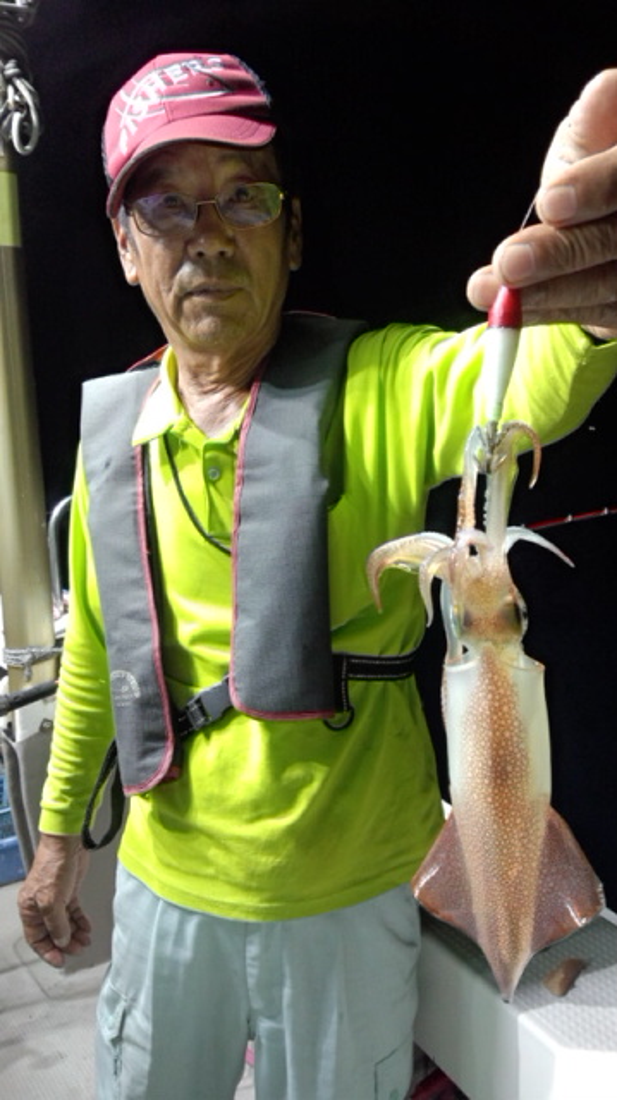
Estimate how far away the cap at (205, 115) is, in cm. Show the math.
Opposite edges: (102, 160), (264, 84)
Real span ≈ 17.4 cm
Span in pixels = √((264 - 102)² + (160 - 84)²) = 179 px
Focal length ≈ 820 px
Distance = focal length × real span / span in pixels = 820 × 17.4 / 179 = 79.7 cm
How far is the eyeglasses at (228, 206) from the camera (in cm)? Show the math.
Opposite edges: (125, 213), (284, 197)
Real span ≈ 15.7 cm
Span in pixels = √((284 - 125)² + (213 - 197)²) = 160 px
Distance = focal length × real span / span in pixels = 820 × 15.7 / 160 = 80.5 cm
